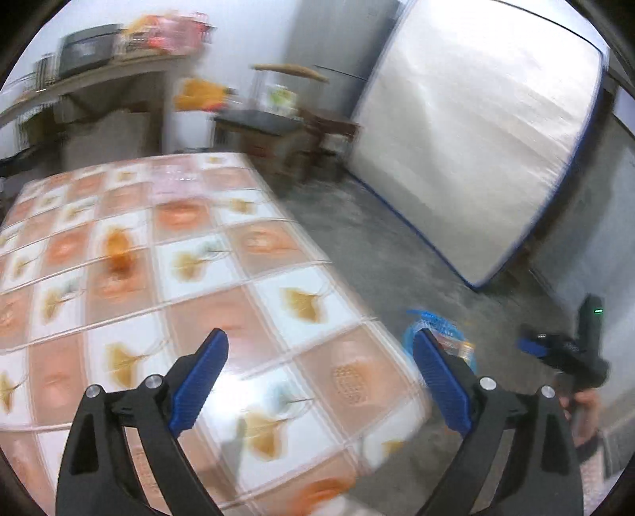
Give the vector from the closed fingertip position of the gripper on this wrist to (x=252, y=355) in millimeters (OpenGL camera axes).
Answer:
(-58, -45, -70)

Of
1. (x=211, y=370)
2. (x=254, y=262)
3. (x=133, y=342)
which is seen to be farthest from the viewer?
(x=254, y=262)

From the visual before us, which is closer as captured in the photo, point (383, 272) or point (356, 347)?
point (356, 347)

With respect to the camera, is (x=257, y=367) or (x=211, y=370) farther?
(x=257, y=367)

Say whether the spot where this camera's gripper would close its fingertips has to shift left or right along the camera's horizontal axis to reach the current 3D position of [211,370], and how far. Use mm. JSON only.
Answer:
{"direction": "left", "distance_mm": 43}

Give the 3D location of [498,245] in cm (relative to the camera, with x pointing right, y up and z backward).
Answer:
(93.7, 11.0, -100.7)

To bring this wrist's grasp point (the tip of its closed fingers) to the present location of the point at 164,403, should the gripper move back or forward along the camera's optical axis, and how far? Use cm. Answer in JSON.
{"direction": "back", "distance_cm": 7.3}

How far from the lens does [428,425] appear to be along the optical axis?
1.951ft

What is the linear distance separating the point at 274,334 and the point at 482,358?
105.3cm

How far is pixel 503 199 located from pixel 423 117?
668mm

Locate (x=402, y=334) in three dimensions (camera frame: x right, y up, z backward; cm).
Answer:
(31.2, -25.2, -83.8)

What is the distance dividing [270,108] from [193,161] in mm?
1545

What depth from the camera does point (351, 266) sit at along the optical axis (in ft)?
3.361

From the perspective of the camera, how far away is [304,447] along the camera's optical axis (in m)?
0.154

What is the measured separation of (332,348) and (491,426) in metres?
0.189

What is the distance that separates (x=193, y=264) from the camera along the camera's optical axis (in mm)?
251

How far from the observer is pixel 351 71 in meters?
1.364

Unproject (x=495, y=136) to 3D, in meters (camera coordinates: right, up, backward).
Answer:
(0.908, 0.664, -0.861)

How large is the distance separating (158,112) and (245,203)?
1.525m

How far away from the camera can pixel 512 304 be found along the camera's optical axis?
1223 mm

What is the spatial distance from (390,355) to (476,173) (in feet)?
4.033

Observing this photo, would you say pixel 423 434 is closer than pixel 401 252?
Yes

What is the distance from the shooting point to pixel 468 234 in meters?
1.133

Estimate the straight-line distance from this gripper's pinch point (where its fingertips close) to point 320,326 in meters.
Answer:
0.113

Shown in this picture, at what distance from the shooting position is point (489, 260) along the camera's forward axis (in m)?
1.063

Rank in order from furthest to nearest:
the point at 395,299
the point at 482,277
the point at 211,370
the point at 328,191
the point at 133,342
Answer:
1. the point at 328,191
2. the point at 482,277
3. the point at 395,299
4. the point at 133,342
5. the point at 211,370

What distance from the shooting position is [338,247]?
1088 millimetres
